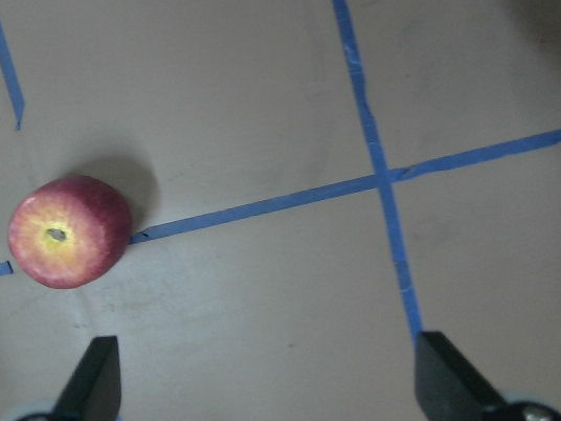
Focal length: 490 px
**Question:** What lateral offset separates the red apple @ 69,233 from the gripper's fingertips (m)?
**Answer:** left: 0.112

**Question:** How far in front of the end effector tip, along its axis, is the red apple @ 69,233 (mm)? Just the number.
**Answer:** 143

